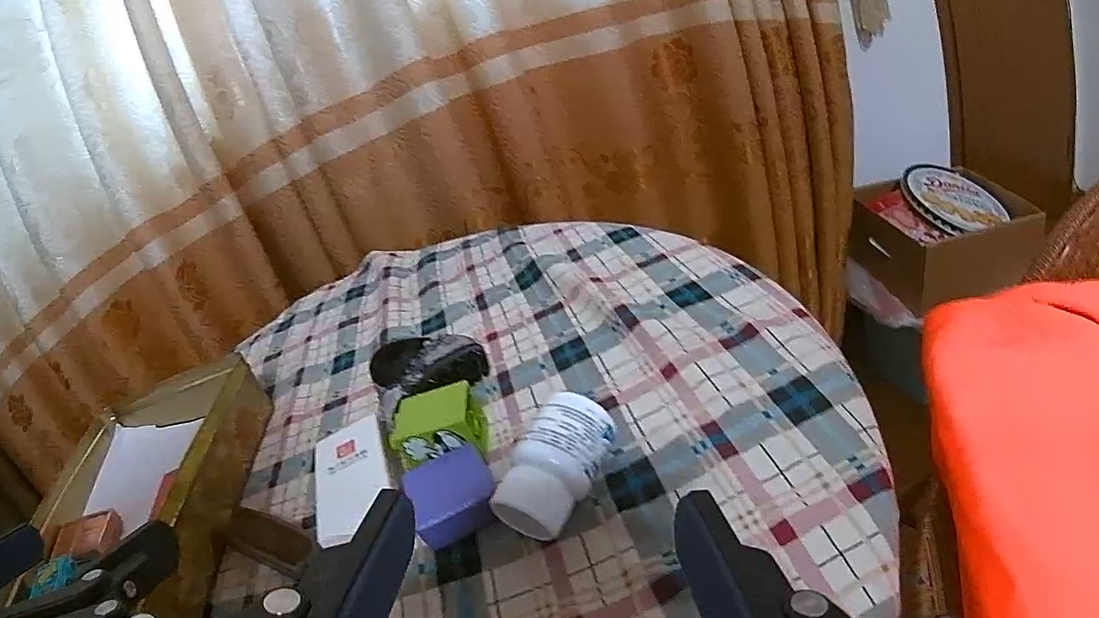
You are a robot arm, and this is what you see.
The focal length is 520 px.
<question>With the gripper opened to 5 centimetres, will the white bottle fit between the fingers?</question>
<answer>Yes.</answer>
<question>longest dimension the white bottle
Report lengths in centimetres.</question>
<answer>~6.1 centimetres.</answer>
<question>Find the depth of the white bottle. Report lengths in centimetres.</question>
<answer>~19.7 centimetres.</answer>
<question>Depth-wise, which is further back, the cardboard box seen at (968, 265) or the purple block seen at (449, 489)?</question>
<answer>The cardboard box.</answer>
